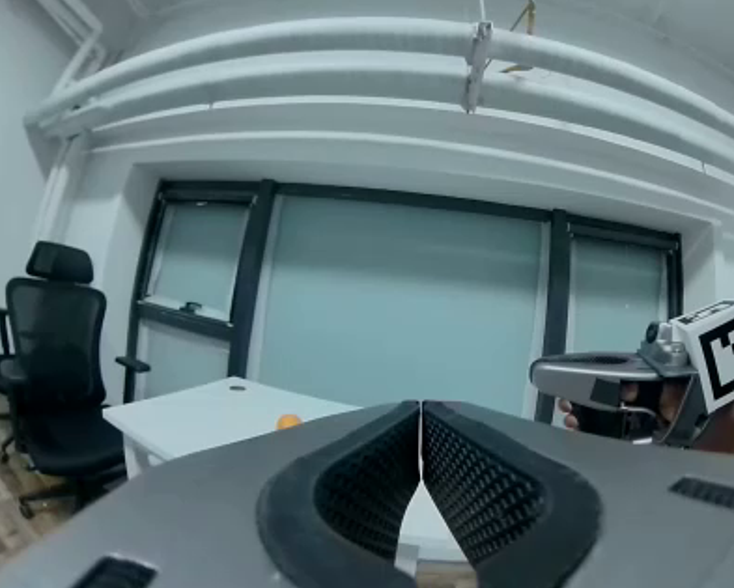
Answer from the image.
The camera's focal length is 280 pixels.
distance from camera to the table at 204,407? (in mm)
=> 865 mm
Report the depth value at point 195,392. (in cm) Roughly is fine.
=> 96 cm
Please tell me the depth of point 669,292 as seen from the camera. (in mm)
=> 1171 mm
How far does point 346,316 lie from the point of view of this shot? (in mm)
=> 1585 mm
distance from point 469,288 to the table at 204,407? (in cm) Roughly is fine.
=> 130 cm
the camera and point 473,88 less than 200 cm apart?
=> yes
